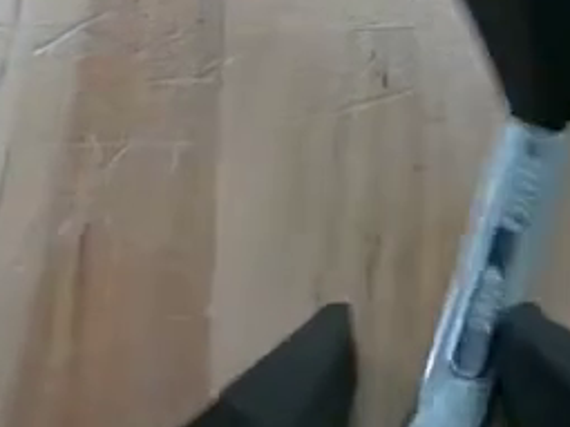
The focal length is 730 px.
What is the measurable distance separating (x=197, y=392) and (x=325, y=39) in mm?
56

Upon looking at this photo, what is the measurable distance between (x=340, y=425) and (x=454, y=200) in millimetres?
32

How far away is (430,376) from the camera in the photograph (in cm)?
8.5

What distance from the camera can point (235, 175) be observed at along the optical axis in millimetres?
99

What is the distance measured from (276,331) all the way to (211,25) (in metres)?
0.055

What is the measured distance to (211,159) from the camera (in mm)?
102

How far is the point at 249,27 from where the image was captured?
0.374 feet

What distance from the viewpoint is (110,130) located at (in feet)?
0.356

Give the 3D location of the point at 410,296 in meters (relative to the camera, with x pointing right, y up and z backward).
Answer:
(0.016, -0.010, -0.089)

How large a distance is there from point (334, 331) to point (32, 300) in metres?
0.037

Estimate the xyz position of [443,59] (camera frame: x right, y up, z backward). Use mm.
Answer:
(24, 23, -106)

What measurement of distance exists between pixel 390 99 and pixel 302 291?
3.2cm

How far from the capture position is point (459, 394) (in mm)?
84

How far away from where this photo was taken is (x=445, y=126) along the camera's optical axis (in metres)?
0.100

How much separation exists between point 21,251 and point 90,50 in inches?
1.47

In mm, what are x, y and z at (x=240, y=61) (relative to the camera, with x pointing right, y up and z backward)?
(-6, 23, -111)

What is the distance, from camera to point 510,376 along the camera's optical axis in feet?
0.300

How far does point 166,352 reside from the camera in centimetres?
8.5

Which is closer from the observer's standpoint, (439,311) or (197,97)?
(439,311)

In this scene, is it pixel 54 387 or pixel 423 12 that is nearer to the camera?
pixel 54 387
